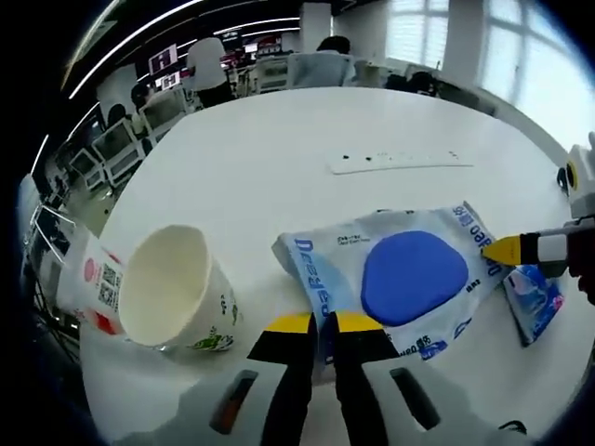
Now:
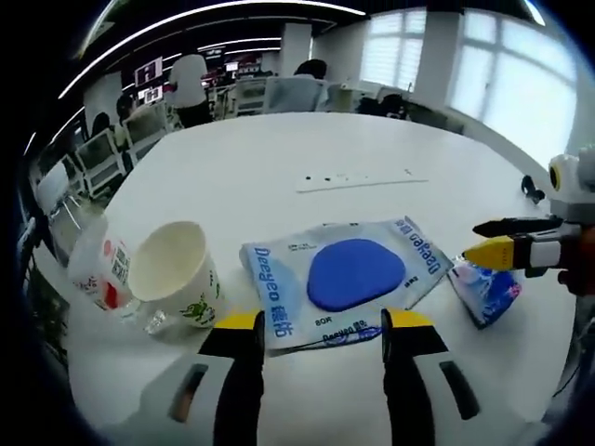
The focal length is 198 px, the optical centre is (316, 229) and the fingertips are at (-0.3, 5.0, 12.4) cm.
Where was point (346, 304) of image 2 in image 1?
[406, 316]
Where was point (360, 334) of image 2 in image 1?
[422, 354]
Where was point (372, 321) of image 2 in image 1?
[435, 335]
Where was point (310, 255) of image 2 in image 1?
[364, 252]
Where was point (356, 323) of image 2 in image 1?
[419, 341]
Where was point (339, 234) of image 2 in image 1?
[395, 224]
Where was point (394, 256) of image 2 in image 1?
[456, 254]
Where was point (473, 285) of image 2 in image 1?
[527, 298]
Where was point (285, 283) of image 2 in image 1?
[335, 289]
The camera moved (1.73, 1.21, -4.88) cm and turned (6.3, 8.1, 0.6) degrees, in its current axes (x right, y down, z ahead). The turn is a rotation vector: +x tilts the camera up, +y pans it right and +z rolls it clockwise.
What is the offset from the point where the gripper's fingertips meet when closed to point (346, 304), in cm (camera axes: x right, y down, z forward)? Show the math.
Match in image 1: (406, 316)
Lens distortion: too large to triangulate
Depth by eye ≈ 17.0 cm
Right of the camera ≈ 2.7 cm
Down from the camera ≈ 6.9 cm
Offset = (right, down, depth) − fingertips = (2.7, 6.9, 17.0) − (-0.3, 5.0, 12.4) = (3.0, 1.9, 4.6) cm
Would closing now pinch that exact spot? no
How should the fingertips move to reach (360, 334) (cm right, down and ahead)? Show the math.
Match in image 1: (422, 354)
Lens distortion: too large to triangulate
Depth by eye ≈ 15.3 cm
Right of the camera ≈ 3.9 cm
Down from the camera ≈ 9.3 cm
Offset = (right, down, depth) − fingertips = (3.9, 9.3, 15.3) − (-0.3, 5.0, 12.4) = (4.2, 4.3, 2.9) cm
Would closing now pinch that exact spot? no
